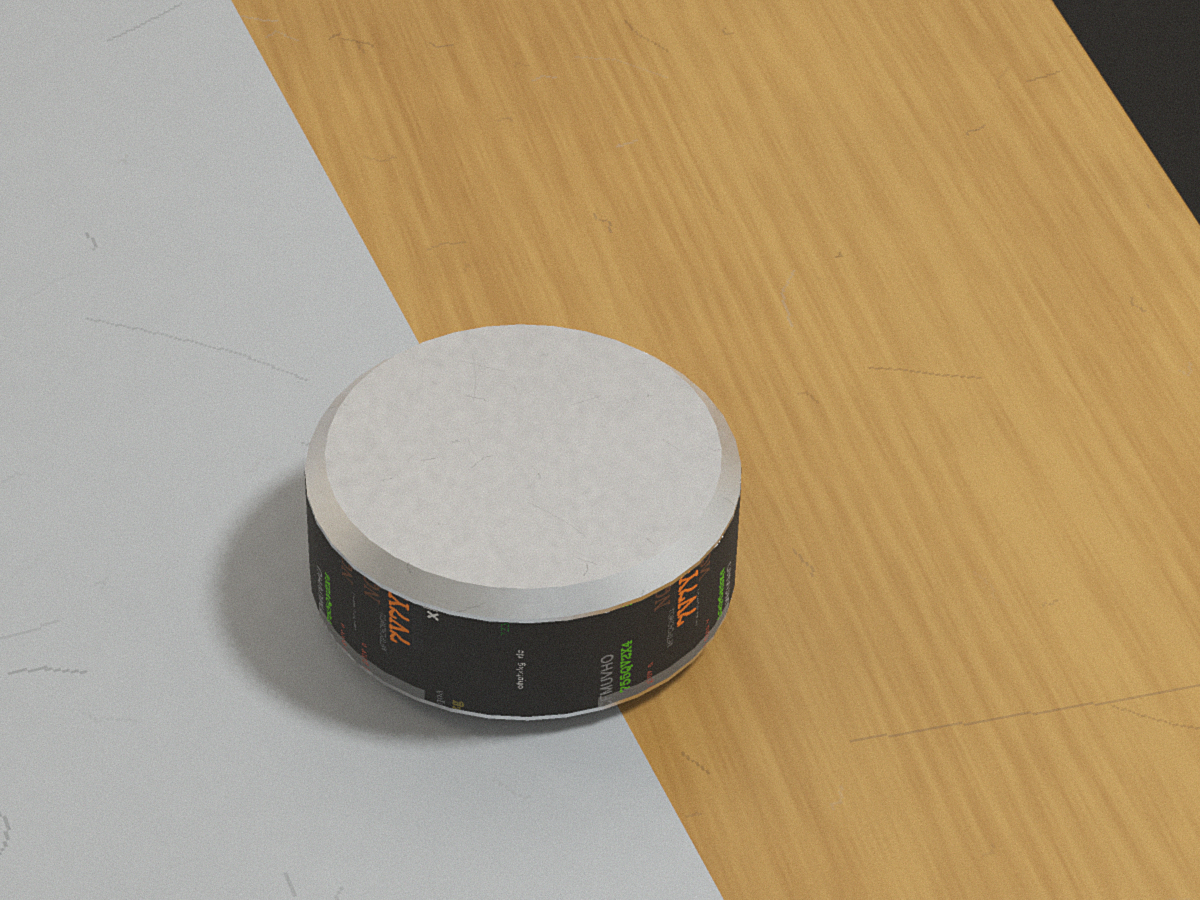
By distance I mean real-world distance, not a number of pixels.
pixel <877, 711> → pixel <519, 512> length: 3.1 inches.
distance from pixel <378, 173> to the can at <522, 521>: 6.4 inches.
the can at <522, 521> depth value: 25.1 inches.
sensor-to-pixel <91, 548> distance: 26.8 inches.
